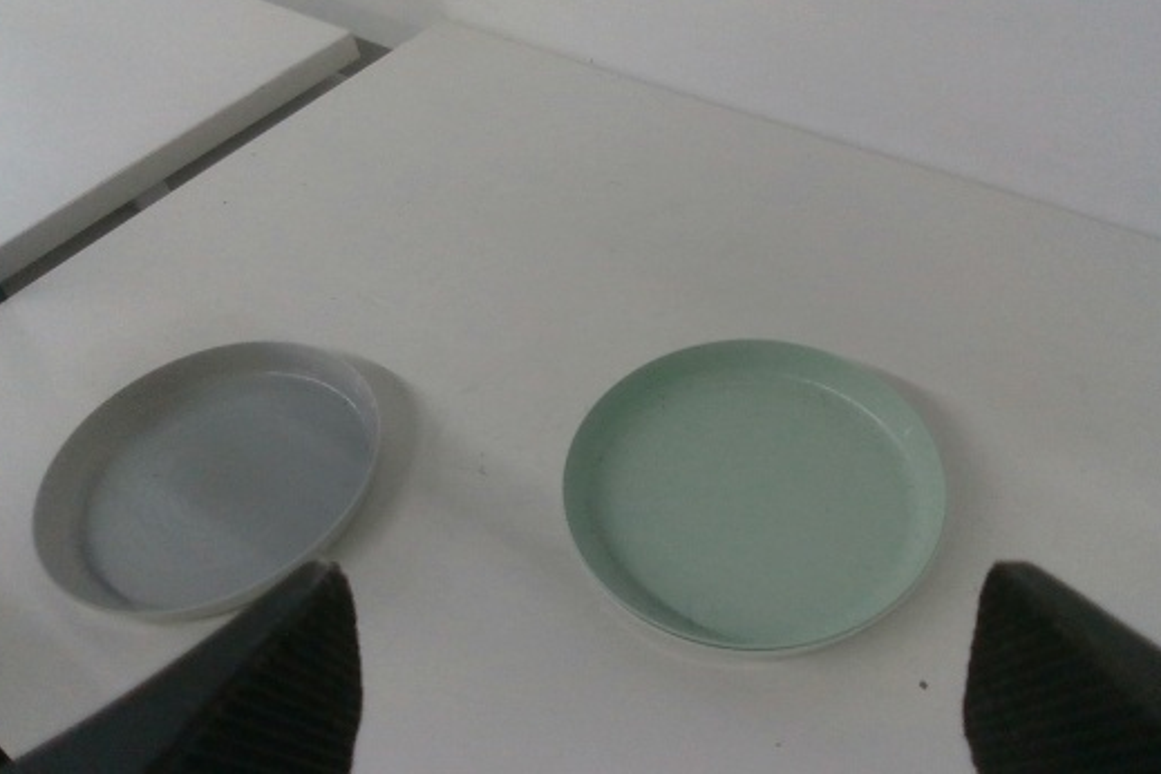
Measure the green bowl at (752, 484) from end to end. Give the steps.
True size ~ 18.3 cm
Edges: (564, 495), (945, 495)
Size in the image = 945 - 564 = 381 px
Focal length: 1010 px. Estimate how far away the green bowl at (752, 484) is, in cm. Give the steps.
Depth = focal length * true size / size in the image = 1010 * 18.3 / 381 = 48.5 cm
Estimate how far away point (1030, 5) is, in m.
0.57
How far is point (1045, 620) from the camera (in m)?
0.10
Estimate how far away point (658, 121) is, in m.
0.75
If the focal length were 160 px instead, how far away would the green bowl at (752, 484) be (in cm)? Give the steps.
Depth = focal length * true size / size in the image = 160 * 18.3 / 381 = 7.7 cm
